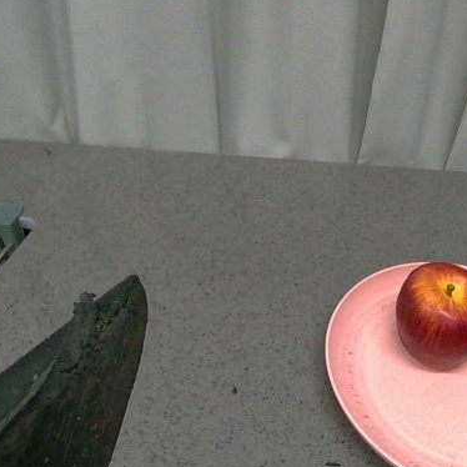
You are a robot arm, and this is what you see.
Q1. what's the side-to-side gap from the fingers to the apple at (443, 306)
(A) right: 3.9 in
(B) left: 3.9 in
A1. (A)

Q2. In the end effector's frame, what's the up/down move from the current aim to the apple at (443, 306)?
(A) down: 7.7 in
(B) up: 7.7 in
A2. (A)

Q3. gripper pushed 18 in where it points... still short of the apple at (443, 306)?
(A) Yes
(B) No
A3. (B)

